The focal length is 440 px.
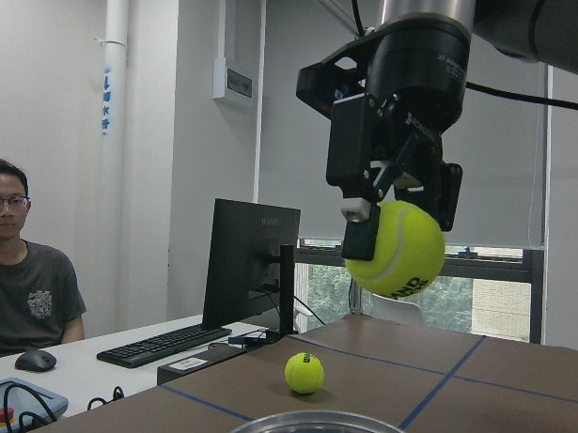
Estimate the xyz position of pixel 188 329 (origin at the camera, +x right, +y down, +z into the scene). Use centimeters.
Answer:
(-34.7, 39.0, 150.2)

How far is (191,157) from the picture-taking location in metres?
2.51

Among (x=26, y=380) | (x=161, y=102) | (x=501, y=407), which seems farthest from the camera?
(x=161, y=102)

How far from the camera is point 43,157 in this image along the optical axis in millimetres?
2342

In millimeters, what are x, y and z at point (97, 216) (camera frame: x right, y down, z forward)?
(-1092, 0, 2480)

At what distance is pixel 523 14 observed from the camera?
13.73 inches

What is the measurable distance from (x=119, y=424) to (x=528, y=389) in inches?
28.08

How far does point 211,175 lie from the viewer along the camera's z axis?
8.682 ft

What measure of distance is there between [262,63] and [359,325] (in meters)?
2.23

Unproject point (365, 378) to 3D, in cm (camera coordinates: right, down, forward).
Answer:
(14.6, 31.1, 83.7)

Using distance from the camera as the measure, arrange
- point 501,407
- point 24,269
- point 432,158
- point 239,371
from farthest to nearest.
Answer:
1. point 24,269
2. point 239,371
3. point 501,407
4. point 432,158

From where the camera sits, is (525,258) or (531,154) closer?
(531,154)

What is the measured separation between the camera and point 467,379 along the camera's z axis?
84.6cm

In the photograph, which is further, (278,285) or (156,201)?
(156,201)

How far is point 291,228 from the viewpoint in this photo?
142.7 centimetres

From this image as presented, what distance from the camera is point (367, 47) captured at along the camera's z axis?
1.119 feet

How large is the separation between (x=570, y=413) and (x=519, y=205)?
171.1 cm

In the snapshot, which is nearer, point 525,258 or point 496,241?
point 496,241

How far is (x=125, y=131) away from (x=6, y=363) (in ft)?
5.53

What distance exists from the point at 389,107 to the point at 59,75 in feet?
8.48

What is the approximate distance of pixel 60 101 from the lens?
240.5 centimetres

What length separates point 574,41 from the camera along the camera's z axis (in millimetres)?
325

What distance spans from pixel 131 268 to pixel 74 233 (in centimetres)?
37.4
